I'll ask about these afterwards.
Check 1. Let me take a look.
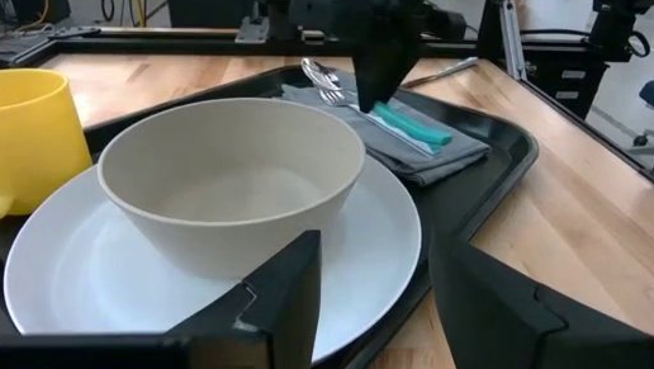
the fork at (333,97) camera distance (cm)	51.3
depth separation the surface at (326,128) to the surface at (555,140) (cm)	15.5
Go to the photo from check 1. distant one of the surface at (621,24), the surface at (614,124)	surface at (614,124)
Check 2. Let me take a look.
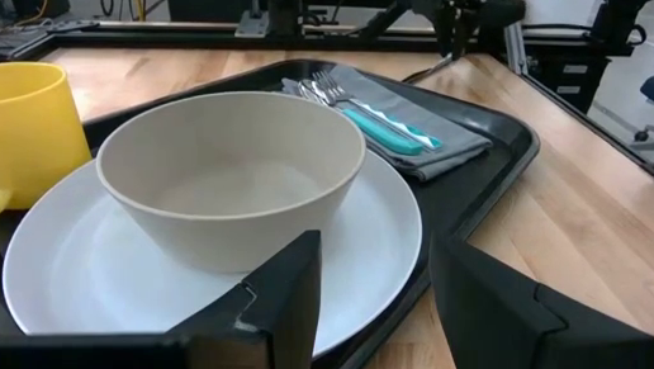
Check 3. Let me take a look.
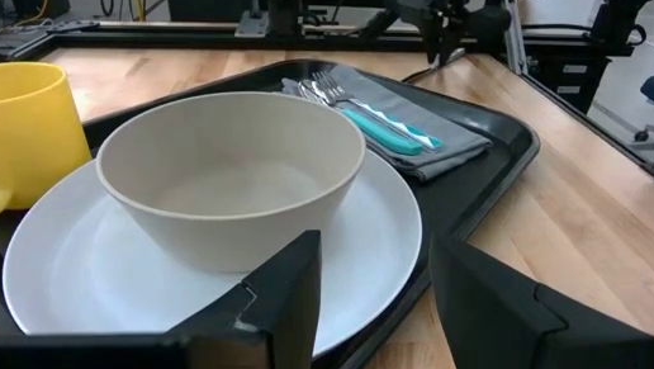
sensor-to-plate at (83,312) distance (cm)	23.0
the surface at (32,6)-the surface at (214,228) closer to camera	surface at (214,228)
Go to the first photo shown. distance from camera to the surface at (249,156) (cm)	34.7
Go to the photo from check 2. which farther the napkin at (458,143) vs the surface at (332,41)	surface at (332,41)
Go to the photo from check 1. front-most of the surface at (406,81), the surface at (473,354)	surface at (473,354)
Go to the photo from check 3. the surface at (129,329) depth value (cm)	22.6
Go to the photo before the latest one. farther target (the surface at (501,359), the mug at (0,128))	mug at (0,128)
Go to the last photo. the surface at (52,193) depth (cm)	28.5
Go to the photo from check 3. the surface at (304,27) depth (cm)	74.8
